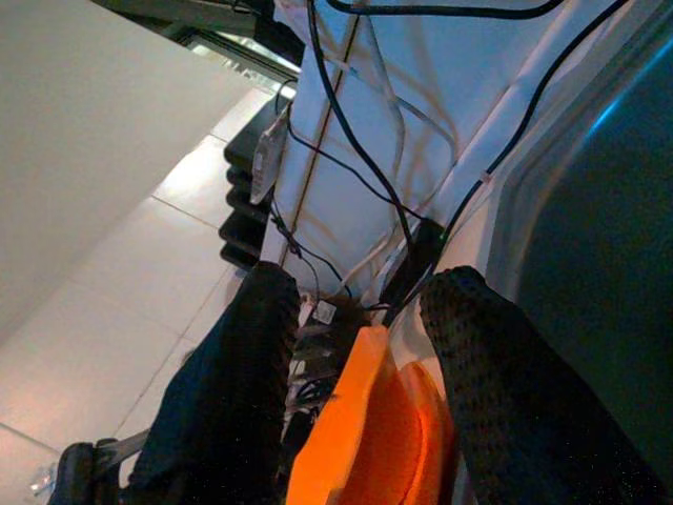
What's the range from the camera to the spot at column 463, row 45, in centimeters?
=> 38.6 centimeters
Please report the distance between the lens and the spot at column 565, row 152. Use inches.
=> 12.4 inches
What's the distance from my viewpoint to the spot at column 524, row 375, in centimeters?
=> 6.7 centimeters
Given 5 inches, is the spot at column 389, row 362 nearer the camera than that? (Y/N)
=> N
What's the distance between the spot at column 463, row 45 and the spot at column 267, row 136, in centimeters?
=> 23.4 centimeters
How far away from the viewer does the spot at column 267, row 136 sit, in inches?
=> 19.6 inches
